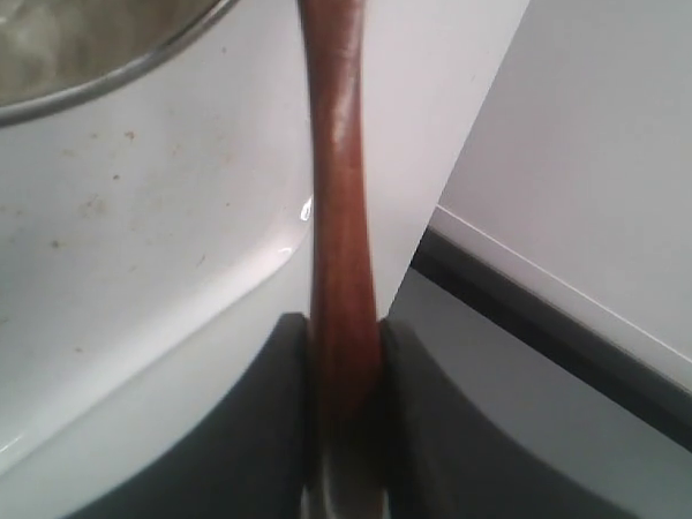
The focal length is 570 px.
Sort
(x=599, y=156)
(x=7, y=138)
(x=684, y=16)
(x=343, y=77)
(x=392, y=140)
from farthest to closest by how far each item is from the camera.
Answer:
(x=599, y=156), (x=684, y=16), (x=392, y=140), (x=7, y=138), (x=343, y=77)

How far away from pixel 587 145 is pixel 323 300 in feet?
2.602

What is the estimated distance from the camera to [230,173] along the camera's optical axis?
26.1cm

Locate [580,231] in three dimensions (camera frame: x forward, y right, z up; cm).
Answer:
(87.8, 36.1, 4.4)

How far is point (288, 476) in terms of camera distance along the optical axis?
0.073m

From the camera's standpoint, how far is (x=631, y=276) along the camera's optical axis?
885 mm

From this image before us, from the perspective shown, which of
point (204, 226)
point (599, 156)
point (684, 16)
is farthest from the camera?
point (599, 156)

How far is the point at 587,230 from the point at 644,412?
343 millimetres

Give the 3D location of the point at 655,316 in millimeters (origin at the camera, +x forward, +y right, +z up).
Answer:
(904, 485, -89)

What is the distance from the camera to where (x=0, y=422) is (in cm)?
22.1

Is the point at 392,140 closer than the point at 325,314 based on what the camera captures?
No

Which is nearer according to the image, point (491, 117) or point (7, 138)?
point (7, 138)

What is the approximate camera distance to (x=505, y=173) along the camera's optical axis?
34.48 inches

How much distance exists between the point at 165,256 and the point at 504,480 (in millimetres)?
213

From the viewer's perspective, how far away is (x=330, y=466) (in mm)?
102

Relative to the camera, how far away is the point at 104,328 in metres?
0.244

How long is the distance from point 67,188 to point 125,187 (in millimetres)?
24

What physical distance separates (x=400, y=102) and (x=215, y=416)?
1.115 feet

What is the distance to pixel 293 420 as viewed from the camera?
0.083 metres

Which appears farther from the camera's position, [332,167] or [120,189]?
[120,189]

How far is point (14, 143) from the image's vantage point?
16.5 centimetres

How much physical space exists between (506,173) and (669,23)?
290 mm

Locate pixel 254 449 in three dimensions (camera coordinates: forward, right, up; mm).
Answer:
(74, -12, -24)
